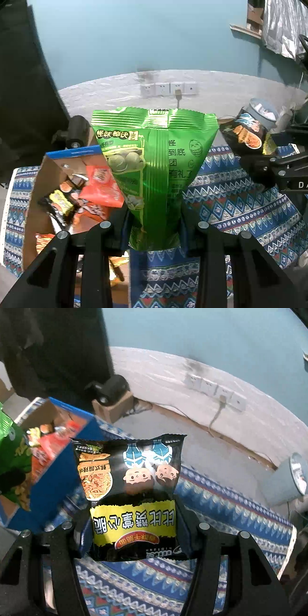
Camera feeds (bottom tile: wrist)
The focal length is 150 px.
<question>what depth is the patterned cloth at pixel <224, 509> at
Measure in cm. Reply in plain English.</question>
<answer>The patterned cloth at pixel <224, 509> lies at roughly 29.3 cm from the camera.</answer>
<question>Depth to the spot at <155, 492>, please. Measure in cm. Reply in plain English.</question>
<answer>The estimated depth of the spot at <155, 492> from the camera is 9.3 cm.</answer>
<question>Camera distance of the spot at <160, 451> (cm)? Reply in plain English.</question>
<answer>Looking through the camera, the spot at <160, 451> is about 10.4 cm away.</answer>
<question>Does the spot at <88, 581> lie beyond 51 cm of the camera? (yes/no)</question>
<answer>no</answer>
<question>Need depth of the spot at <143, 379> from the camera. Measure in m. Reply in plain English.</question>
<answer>From the viewpoint of this photo, the spot at <143, 379> is 0.804 m away.</answer>
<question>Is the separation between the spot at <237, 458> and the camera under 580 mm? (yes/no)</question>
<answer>no</answer>
